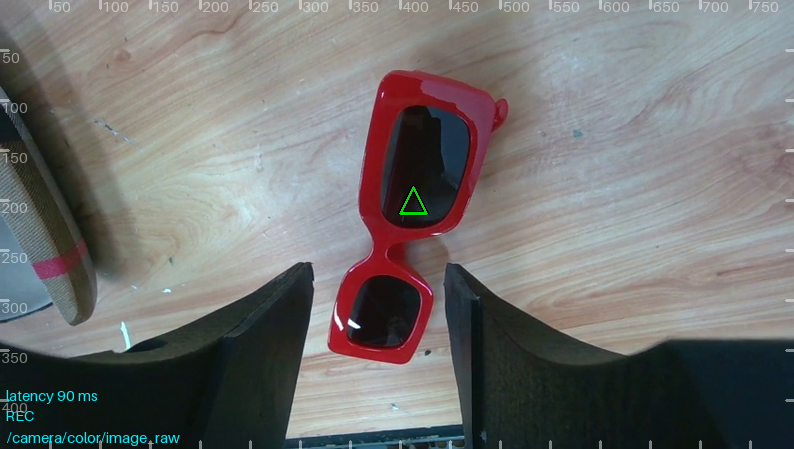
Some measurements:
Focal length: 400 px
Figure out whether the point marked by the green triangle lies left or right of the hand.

Right

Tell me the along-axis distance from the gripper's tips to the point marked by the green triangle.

Around 1.0 inches

